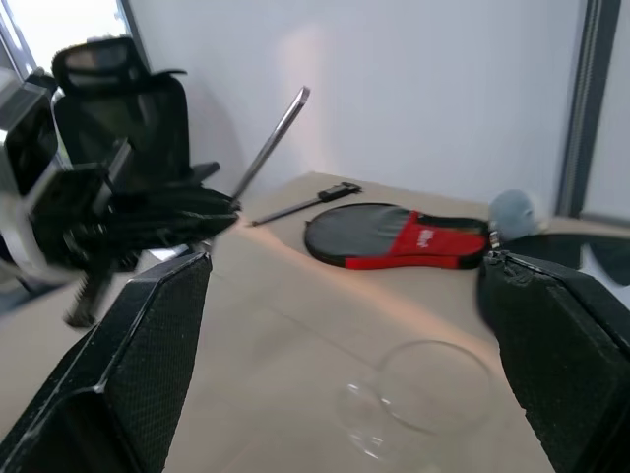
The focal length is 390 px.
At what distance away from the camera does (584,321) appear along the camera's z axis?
6.4cm

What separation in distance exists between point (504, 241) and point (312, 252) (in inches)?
10.42

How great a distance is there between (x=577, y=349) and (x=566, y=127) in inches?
30.81

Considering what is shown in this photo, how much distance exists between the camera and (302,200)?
0.792 m

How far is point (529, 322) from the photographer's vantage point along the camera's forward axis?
79 millimetres

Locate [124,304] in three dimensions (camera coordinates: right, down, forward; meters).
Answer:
(-0.034, 0.013, 0.070)

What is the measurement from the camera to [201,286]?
9.4 centimetres

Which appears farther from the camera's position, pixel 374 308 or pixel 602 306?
pixel 374 308

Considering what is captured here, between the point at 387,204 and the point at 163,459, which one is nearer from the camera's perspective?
the point at 163,459

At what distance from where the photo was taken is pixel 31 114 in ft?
0.597

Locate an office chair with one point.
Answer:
[117,109]

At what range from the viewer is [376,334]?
424 mm

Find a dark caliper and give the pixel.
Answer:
(294, 206)

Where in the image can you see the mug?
(423, 395)

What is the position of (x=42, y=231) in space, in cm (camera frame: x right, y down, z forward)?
(-13.0, -0.2, 18.5)

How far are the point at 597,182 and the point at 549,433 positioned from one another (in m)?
0.771

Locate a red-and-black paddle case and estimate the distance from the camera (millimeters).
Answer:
(403, 236), 560 millimeters

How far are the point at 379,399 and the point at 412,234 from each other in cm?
27.0

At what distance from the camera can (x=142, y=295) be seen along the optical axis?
0.071 metres

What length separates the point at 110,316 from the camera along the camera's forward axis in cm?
6.8

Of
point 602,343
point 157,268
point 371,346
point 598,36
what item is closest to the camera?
point 602,343
